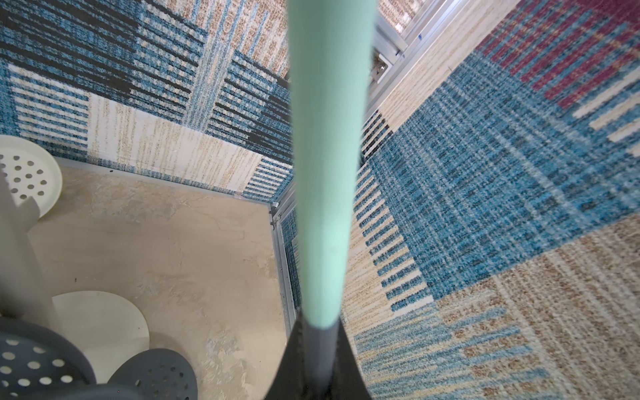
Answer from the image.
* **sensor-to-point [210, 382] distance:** 28.9 cm
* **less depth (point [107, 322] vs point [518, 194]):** point [518, 194]
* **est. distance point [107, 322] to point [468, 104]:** 48.7 cm
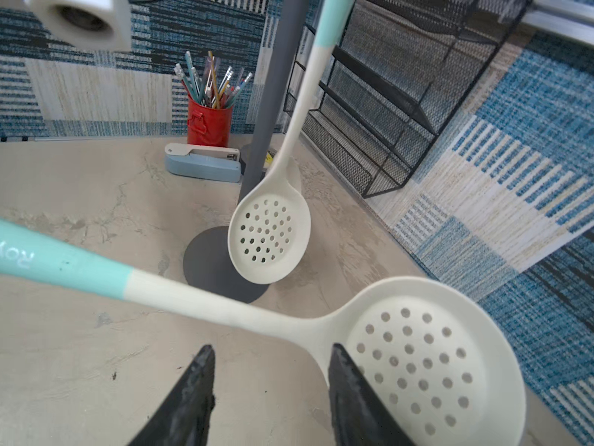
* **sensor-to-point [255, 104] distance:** 72.0 cm
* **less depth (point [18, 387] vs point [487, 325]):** point [487, 325]
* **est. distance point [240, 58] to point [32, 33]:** 39.6 cm
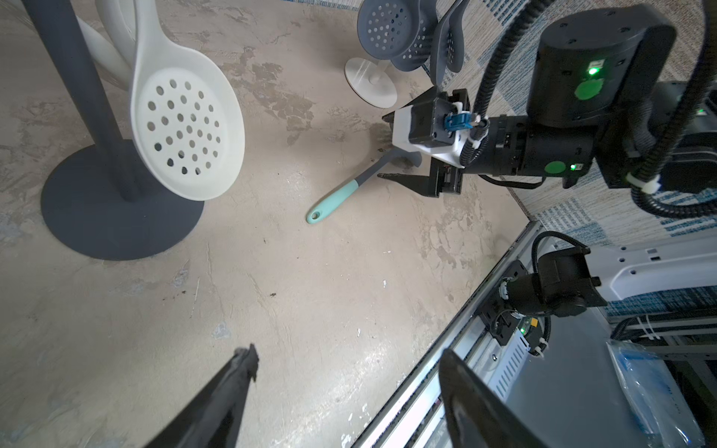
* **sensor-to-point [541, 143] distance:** 24.0 cm
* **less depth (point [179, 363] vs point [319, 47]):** point [179, 363]
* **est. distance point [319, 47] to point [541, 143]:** 46.8 cm
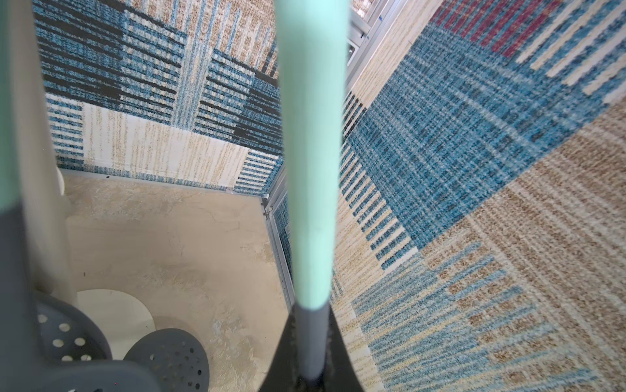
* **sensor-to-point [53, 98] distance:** 30.5 cm
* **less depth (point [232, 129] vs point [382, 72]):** point [382, 72]
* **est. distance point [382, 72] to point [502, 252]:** 27.9 cm
